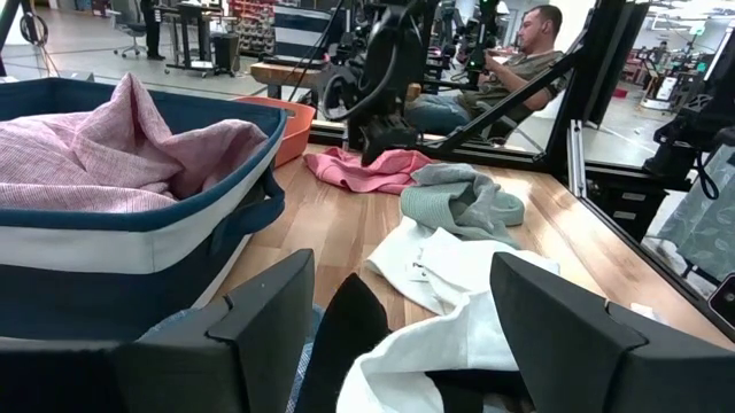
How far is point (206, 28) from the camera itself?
3.55 meters

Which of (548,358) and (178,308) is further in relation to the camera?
(178,308)

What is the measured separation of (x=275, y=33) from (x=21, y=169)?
6.952 feet

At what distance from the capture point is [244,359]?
0.06m

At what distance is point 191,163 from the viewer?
35.0 centimetres

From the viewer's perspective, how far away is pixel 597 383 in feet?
0.21

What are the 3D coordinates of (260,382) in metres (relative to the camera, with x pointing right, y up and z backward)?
(-0.020, -0.031, -0.068)

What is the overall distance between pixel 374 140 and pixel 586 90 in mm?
481

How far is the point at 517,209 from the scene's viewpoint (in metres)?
0.55

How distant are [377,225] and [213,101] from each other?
246mm

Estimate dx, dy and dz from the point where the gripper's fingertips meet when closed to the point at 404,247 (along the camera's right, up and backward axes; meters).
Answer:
(0.031, -0.024, -0.332)

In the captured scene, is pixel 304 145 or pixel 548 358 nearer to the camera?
pixel 548 358

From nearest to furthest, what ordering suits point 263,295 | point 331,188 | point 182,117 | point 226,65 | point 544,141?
point 263,295 < point 182,117 < point 331,188 < point 544,141 < point 226,65

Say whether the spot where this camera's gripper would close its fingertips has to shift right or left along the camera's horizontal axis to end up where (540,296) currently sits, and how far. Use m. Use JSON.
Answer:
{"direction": "right", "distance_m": 0.027}

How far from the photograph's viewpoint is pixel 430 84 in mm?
2198

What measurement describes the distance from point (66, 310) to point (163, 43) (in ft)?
14.25

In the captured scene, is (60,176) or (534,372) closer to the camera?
(534,372)

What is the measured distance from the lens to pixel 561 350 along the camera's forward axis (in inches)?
2.91

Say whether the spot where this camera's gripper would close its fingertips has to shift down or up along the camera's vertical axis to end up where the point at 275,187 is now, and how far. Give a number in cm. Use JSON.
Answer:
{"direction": "up", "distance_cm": 4.0}

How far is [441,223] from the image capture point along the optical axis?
0.46m

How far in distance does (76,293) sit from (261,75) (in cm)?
184.1

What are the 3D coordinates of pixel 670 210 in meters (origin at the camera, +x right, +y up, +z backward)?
(0.669, 0.001, -0.819)

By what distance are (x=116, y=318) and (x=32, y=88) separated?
342 millimetres

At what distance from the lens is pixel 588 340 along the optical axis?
0.07 metres

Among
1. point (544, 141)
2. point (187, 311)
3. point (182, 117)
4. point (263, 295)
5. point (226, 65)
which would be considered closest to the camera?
point (263, 295)

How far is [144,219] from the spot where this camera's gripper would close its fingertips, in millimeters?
146

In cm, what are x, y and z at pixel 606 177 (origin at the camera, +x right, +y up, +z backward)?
(49.7, 7.1, -77.3)
